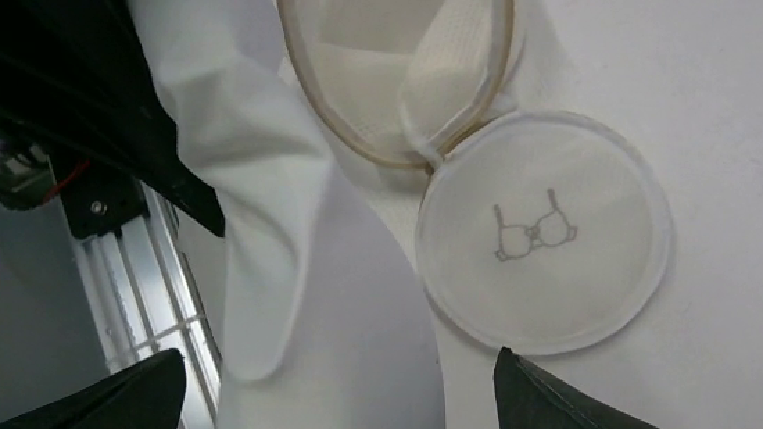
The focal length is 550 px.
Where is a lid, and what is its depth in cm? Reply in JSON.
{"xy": [544, 228], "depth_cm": 37.0}
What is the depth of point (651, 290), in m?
0.35
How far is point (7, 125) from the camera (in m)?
0.39
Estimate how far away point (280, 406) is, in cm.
8.3
